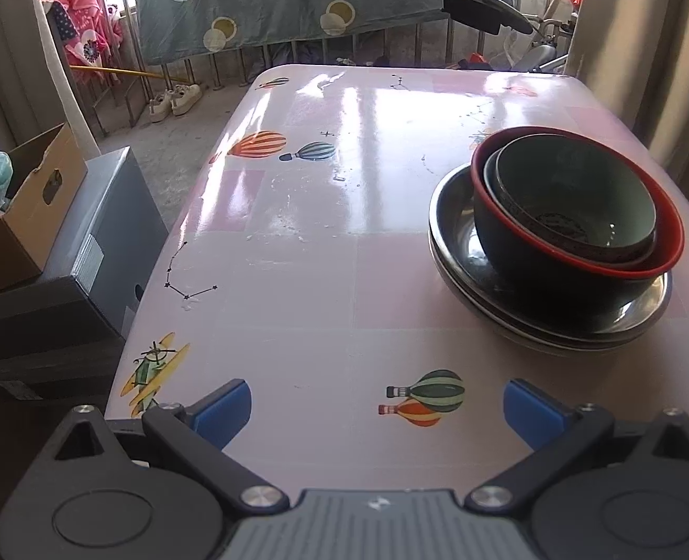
i need the depth for the point at (213, 59)
Use mm. -> approximately 1785 mm
Tell which is farther away: the point at (464, 41) or the point at (334, 423). -> the point at (464, 41)
The point at (115, 358) or the point at (203, 330): which one is farther away from the camera? -> the point at (115, 358)
I want to know how far the point at (313, 254) is from the camera. Use mm. -> approximately 342 mm
